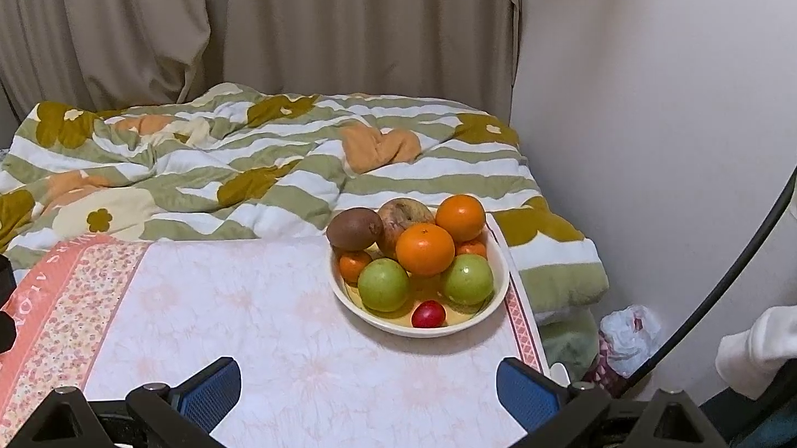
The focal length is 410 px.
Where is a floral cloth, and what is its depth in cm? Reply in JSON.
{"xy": [261, 333], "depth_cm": 40.9}
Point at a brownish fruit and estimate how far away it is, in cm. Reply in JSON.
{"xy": [404, 215], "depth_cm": 45.1}
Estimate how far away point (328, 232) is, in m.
0.444
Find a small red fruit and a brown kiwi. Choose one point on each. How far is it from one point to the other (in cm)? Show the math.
Small red fruit: at (429, 314), depth: about 39.3 cm
Brown kiwi: at (355, 228), depth: about 42.5 cm
Difference in the image plane: about 11.3 cm
Depth difference = 42.5 - 39.3 = 3.2 cm
Straight-line distance = sqrt(difference in the image plane^2 + depth difference^2) = sqrt(11.3^2 + 3.2^2) = 11.7 cm
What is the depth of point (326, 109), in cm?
122.3
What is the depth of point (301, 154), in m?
1.023
